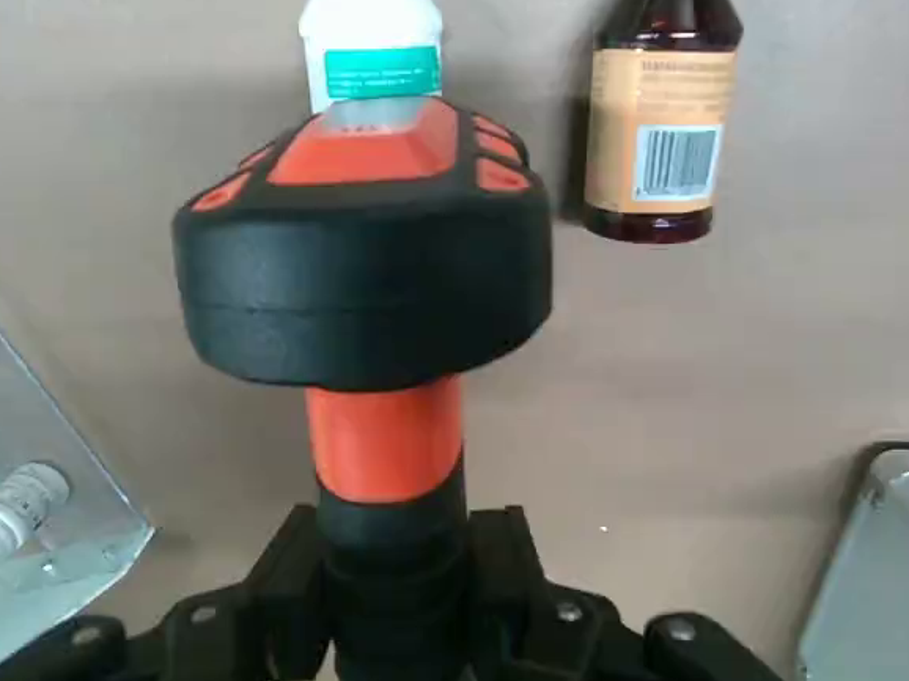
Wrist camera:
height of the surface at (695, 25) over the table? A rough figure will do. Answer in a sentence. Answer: The surface at (695, 25) is 0.04m above the table.
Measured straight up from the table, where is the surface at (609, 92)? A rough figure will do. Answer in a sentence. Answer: Relative to the table, the height of the surface at (609, 92) is 0.03m.
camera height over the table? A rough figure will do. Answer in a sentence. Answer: The lens's height over the table is 0.24m.
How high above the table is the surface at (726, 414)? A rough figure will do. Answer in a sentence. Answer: Measured up from the table, the surface at (726, 414) is at 0.00m.
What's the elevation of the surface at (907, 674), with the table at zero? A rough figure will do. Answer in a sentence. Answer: Measured up from the table, the surface at (907, 674) is at 0.07m.
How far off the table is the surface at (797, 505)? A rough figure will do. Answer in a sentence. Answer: Measured up from the table, the surface at (797, 505) is at 0.00m.
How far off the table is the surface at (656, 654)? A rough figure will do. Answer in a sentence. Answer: Relative to the table, the height of the surface at (656, 654) is 0.18m.
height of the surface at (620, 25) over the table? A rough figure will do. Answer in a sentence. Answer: The surface at (620, 25) is 0.03m above the table.
